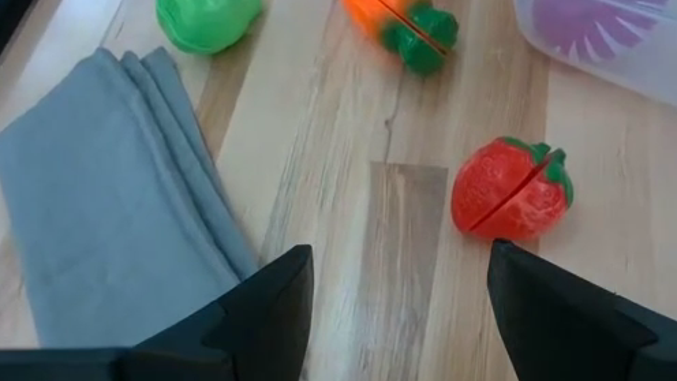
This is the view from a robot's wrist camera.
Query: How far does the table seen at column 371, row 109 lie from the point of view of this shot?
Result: approx. 24.2 centimetres
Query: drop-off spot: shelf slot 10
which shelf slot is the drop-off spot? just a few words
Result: shelf slot 10
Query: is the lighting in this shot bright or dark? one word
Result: bright
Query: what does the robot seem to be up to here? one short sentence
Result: it looks like it's reaching down to pick up a toy strawberry.
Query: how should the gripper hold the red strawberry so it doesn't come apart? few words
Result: gently, squeezing both halves together
